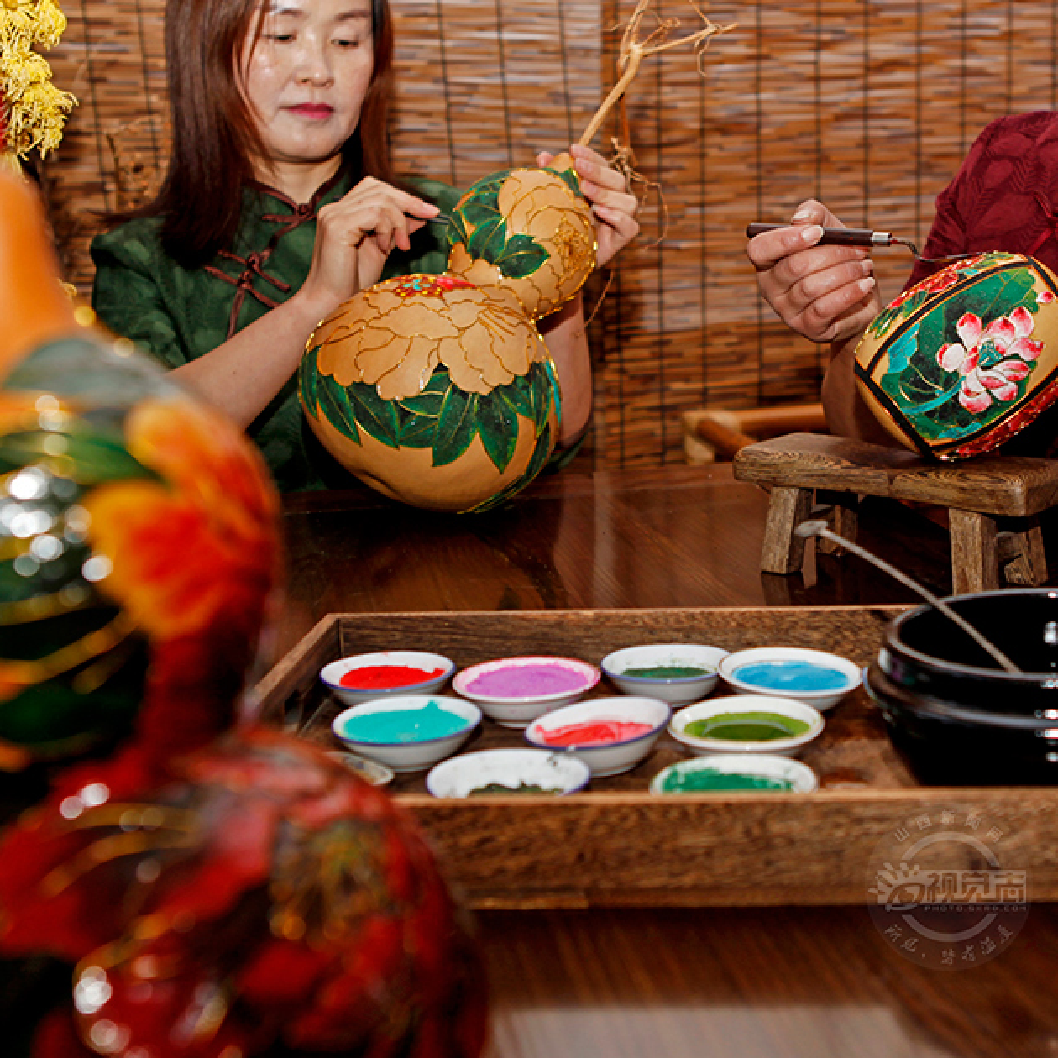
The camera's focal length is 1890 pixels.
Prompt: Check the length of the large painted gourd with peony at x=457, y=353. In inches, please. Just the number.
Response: 11.4

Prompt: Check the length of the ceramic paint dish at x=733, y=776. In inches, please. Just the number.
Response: 3.1

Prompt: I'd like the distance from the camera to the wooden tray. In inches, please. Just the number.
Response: 32.7

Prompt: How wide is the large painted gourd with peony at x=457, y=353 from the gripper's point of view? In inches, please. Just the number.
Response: 7.0

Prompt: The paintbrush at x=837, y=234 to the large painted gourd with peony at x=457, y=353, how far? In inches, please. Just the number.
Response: 11.9

